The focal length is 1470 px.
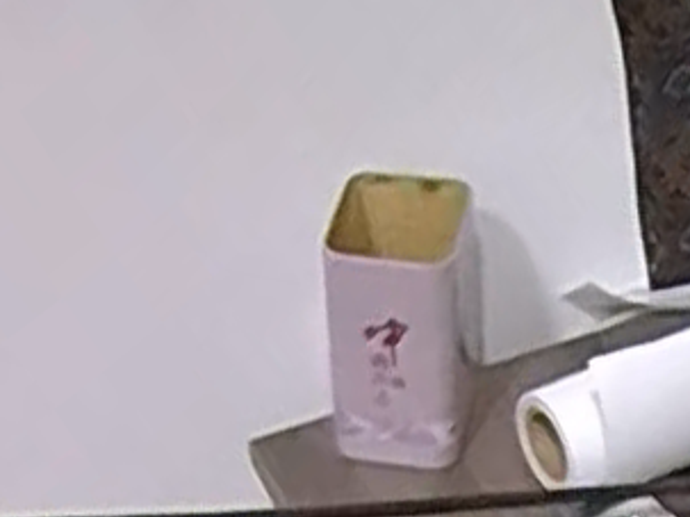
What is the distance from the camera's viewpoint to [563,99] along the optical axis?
2.336 ft

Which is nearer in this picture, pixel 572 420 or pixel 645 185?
pixel 572 420

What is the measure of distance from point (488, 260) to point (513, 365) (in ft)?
0.181

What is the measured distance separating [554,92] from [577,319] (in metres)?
0.125

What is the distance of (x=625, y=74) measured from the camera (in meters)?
0.709

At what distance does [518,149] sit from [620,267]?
0.302ft

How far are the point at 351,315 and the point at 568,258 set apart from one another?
15.9 cm

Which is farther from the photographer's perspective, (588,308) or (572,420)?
(588,308)

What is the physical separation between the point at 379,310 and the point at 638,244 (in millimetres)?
193

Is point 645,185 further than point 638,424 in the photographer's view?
Yes

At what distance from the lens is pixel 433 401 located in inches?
25.55

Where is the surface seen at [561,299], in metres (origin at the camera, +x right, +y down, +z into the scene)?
(0.111, 0.021, 0.754)

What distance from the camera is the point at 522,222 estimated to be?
735 millimetres

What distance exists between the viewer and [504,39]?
691mm

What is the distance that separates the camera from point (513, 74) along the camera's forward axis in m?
0.701

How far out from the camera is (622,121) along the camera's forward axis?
2.368ft

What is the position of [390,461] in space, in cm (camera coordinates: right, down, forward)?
(2.1, 9.3, 67.0)

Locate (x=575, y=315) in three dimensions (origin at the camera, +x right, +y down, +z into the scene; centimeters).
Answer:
(11.9, 3.0, 76.0)

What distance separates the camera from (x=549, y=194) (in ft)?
2.403

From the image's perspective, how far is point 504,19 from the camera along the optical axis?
687 mm

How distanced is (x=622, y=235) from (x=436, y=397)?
0.165 meters
